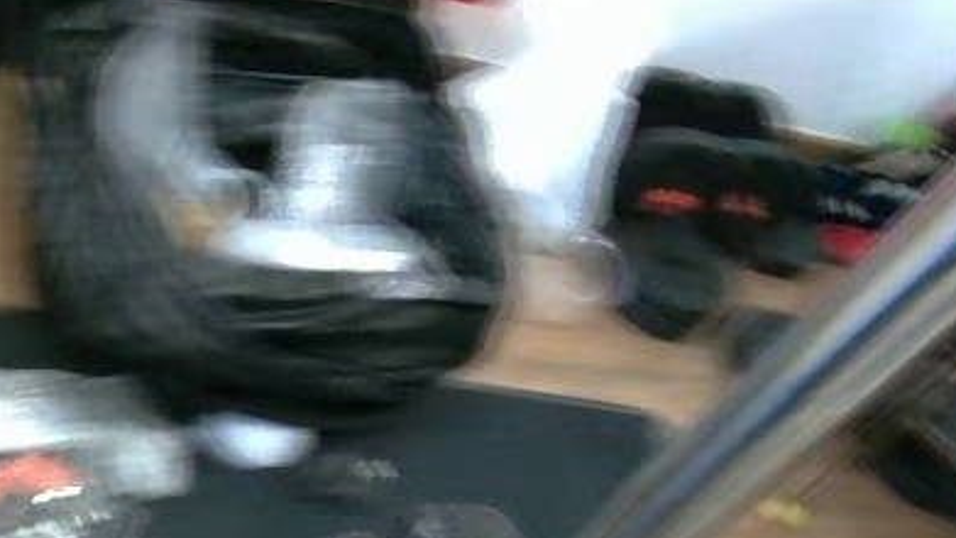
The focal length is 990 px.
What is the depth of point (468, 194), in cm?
101.2
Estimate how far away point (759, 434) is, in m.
0.19
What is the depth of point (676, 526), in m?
0.20
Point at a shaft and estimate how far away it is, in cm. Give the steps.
Pixel: (842, 328)
Edge pixels: (815, 304), (889, 385)
Apparent size = sqrt((889 - 815)**2 + (385 - 304)**2) = 110 px
Real size ~ 1.9 cm
Depth = focal length * real size / apparent size = 990 * 1.9 / 110 = 17.1 cm
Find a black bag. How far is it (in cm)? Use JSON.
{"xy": [277, 204], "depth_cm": 100.5}
